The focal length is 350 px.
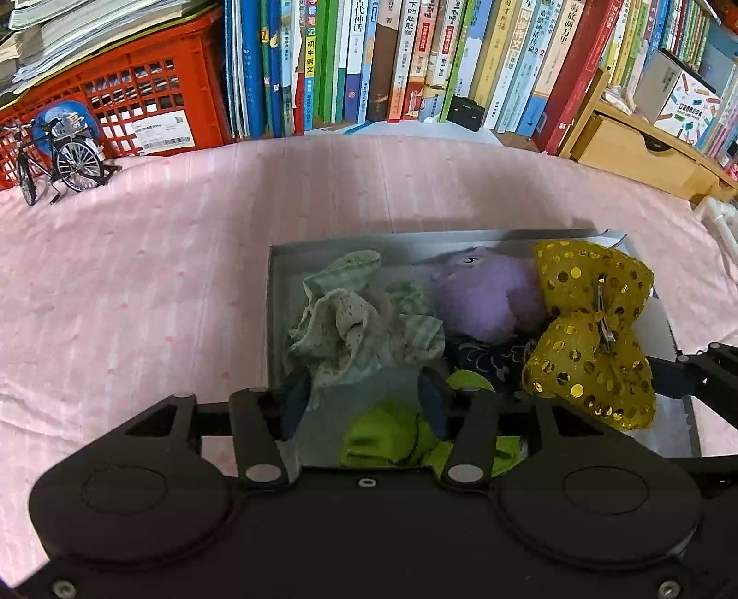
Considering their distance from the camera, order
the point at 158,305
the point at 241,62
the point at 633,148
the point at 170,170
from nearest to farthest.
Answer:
1. the point at 158,305
2. the point at 241,62
3. the point at 170,170
4. the point at 633,148

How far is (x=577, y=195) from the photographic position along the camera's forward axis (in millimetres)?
306

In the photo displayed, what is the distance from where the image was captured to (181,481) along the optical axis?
51 mm

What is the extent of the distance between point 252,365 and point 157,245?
4.99 inches

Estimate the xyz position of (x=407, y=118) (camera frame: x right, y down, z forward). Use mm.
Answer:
(43, -187, 340)

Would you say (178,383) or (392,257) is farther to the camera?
(392,257)

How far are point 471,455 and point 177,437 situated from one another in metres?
0.068

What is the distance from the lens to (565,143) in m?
0.326

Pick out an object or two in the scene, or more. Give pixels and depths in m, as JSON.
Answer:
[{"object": "crumpled pale-green striped cloth", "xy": [350, 322], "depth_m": 0.150}, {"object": "shallow grey cardboard box", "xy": [276, 285], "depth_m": 0.197}, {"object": "fuzzy purple plush toy", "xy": [484, 295], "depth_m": 0.185}, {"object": "pink bedspread", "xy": [138, 285], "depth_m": 0.211}]

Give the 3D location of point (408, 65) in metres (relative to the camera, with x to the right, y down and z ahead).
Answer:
(0.040, -0.216, 0.278)

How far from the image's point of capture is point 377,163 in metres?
0.294

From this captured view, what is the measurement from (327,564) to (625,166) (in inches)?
18.74

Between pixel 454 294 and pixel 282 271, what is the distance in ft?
0.342

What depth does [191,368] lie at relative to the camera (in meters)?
0.189

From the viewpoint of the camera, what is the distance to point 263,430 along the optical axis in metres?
0.075

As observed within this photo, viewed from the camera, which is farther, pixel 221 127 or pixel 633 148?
pixel 633 148

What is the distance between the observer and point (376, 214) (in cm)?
26.3

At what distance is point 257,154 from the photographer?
0.922 ft
